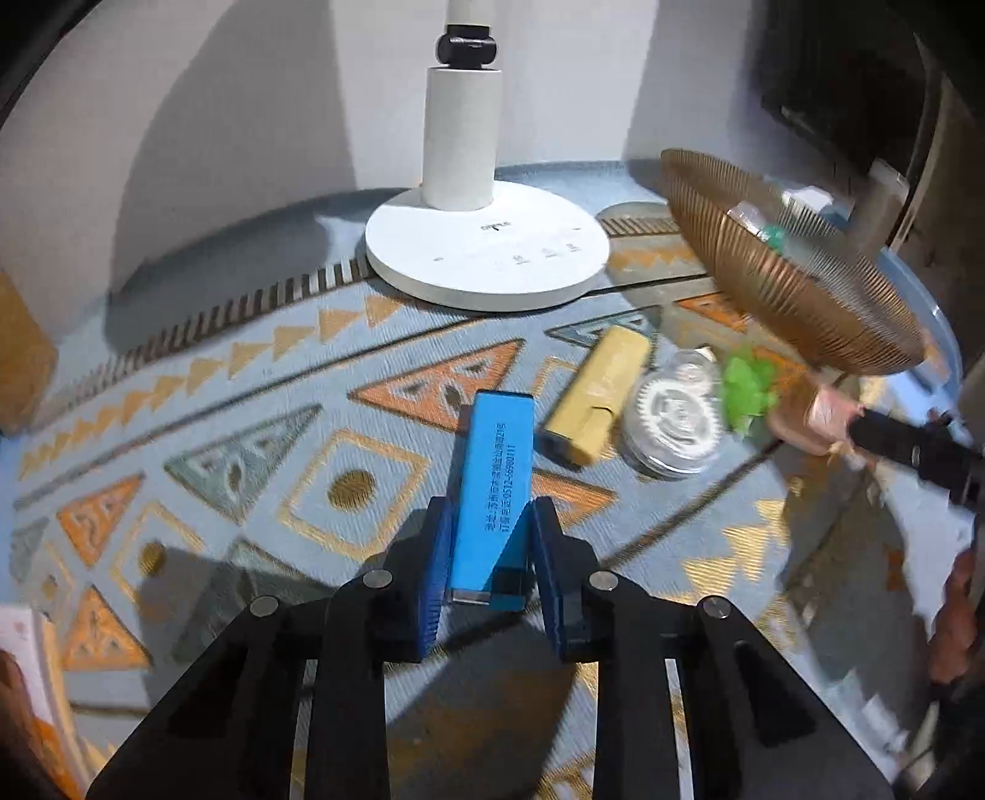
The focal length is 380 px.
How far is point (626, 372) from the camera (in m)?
0.161
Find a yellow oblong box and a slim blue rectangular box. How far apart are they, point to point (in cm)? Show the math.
Yellow oblong box: pixel (601, 394), depth ≈ 15.2 cm
Slim blue rectangular box: pixel (493, 487), depth ≈ 12.4 cm
Gap across the image ≈ 5.5 cm
Depth gap = 15.2 − 12.4 = 2.8 cm
Distance = √(gap across the image² + depth gap²) = √(5.5² + 2.8²) = 6.2 cm
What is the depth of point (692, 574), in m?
0.120
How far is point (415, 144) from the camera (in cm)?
24.3
